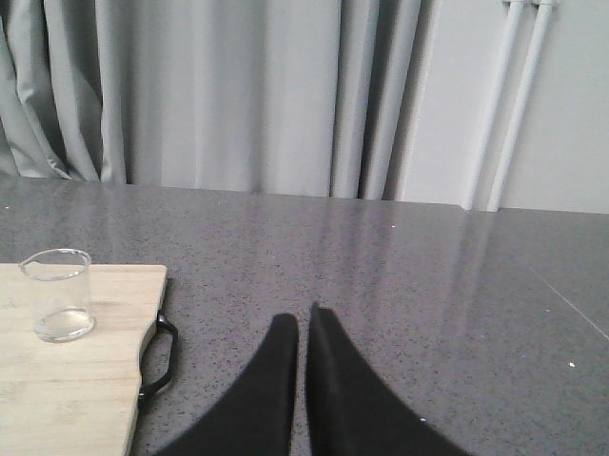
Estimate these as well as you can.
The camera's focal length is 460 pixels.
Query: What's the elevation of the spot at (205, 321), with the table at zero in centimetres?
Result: 0.0
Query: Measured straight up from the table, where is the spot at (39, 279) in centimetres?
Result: 7.4
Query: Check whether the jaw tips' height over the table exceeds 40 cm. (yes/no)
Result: No.
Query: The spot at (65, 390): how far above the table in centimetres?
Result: 2.0
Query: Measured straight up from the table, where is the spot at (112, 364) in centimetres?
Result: 1.9
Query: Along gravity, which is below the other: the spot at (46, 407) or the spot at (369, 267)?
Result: spot at (369, 267)
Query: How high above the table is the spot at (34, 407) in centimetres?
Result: 2.0
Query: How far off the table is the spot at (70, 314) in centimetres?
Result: 3.1
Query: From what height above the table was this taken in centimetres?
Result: 26.8
